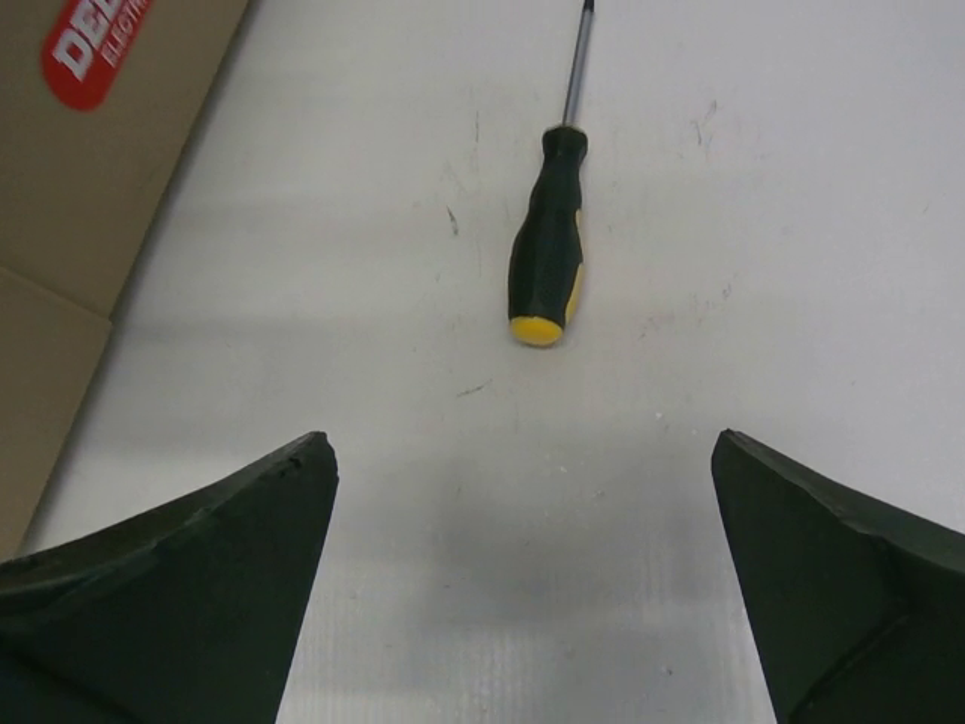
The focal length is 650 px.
- If the photo is cropped starting at the lower edge, would the screwdriver at pixel column 546, row 242 be removed before the red sticker at pixel column 95, row 47?
- Yes.
- If this image were rotated 180 degrees, which side of the red sticker at pixel column 95, row 47 would the gripper be on, left or right?
- Left.
- With the camera held level facing north, which way from centre lies the red sticker at pixel column 95, row 47, east or west?
- West.
